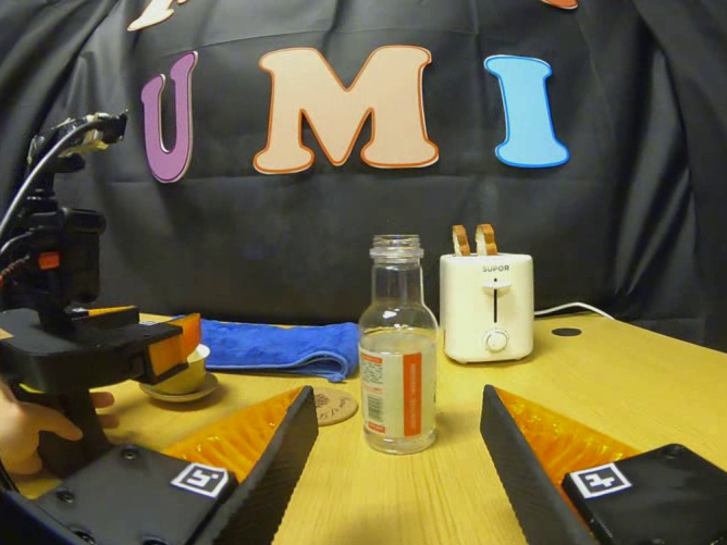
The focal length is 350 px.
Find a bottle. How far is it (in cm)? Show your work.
Pixel: (397, 354)
Opposite edges: (359, 344), (438, 344)
Apparent span = 438 - 359 = 79 px
Physical span ≈ 6.3 cm
Distance = focal length * physical span / apparent span = 350 * 6.3 / 79 = 27.9 cm
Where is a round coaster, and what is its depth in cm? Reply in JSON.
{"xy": [335, 406], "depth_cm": 36.5}
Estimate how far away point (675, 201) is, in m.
0.667
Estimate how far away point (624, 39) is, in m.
0.670
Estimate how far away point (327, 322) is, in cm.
75.7
